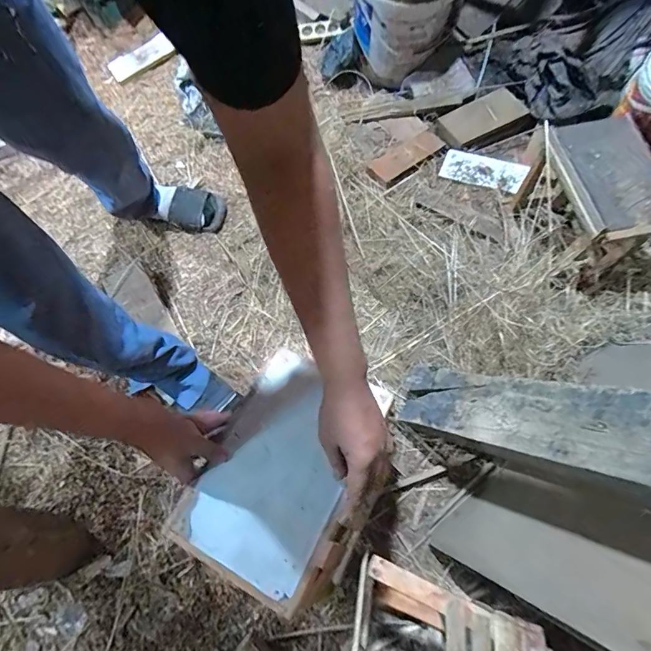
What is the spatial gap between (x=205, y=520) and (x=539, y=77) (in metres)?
1.348

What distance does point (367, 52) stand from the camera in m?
1.249

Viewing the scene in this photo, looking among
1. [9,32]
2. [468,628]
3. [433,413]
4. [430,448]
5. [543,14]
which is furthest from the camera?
[543,14]

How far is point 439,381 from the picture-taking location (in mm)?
812

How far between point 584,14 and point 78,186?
169.2 centimetres

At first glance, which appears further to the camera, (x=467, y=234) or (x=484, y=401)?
(x=467, y=234)

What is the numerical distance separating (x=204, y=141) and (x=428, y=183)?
0.665m

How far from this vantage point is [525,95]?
1214 mm

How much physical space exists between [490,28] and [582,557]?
4.857 feet

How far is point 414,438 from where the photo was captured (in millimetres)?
892

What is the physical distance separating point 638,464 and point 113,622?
85.8 centimetres

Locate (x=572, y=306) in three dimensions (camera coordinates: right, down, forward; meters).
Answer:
(0.518, -0.040, 0.890)

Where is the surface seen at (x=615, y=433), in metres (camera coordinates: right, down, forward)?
(0.343, 0.127, 0.502)

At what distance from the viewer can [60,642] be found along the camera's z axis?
73.7cm

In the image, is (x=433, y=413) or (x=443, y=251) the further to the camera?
(x=443, y=251)

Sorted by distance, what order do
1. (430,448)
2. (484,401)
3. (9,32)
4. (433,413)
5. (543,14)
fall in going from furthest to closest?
(543,14), (430,448), (433,413), (484,401), (9,32)

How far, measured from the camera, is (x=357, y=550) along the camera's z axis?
81.2 centimetres

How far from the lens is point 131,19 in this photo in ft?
4.426

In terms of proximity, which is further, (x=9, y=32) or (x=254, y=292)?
(x=254, y=292)

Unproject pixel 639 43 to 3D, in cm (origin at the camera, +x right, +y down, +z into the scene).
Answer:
(79.1, -70.9, 106.8)

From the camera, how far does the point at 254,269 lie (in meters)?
1.072

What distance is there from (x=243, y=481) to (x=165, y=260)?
740mm

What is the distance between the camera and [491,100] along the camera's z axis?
4.199 ft
